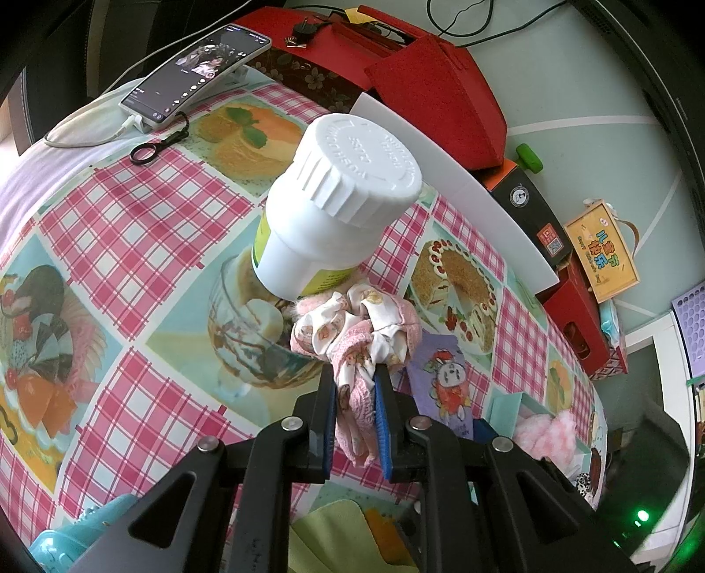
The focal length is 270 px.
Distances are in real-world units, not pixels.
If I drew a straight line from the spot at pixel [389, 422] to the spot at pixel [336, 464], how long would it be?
81 mm

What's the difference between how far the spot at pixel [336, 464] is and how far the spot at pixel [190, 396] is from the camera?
20 mm

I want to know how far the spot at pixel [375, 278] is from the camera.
200 mm

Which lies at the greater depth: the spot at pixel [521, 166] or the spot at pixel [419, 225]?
the spot at pixel [521, 166]

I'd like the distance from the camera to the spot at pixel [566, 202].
475 mm

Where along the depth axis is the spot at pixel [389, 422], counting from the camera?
79 mm

